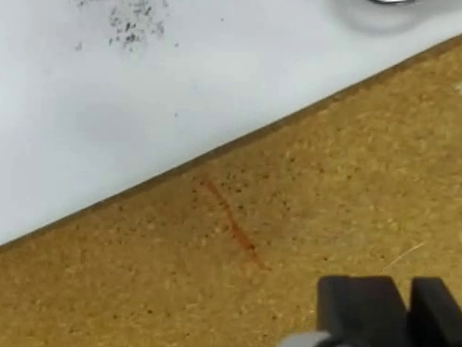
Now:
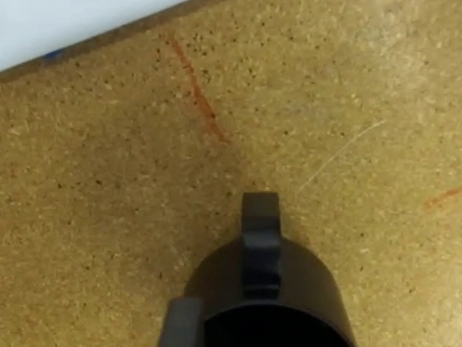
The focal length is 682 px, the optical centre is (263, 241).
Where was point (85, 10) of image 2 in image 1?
[123, 160]
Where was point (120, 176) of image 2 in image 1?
[169, 306]
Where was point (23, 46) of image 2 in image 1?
[71, 196]
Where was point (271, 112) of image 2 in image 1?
[309, 240]
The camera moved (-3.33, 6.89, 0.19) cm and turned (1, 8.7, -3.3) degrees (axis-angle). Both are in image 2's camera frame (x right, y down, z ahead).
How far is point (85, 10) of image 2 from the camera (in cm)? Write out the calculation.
Same point in image 1: (123, 160)
Lens distortion: small
With the camera's turn undone = (123, 160) rotated by (-1, -8.7, 3.3) degrees = (16, 157)
Shift in y = 157 - 10 = 147 px
Pixels from centre = 157 - 241 = -84 px
Depth = (focal length × move down - pixels from centre × move ahead) / shift = (682 × 6.89 - (-84) × 0.19) / 147 = (4698.98 - (-15.96)) / 147 = 4714.94 / 147 = 32.1 cm
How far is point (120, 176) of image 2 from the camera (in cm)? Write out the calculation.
Same point in image 1: (169, 306)
Lens distortion: small
With the camera's turn undone = (169, 306) rotated by (-1, -8.7, 3.3) degrees = (56, 312)
Shift in y = 312 - 176 = 136 px
Pixels from centre = 312 - 241 = 71 px
Depth = (focal length × move down - pixels from centre × move ahead) / shift = (682 × 6.89 - 71 × 0.19) / 136 = (4698.98 - 13.49) / 136 = 4685.49 / 136 = 34.5 cm
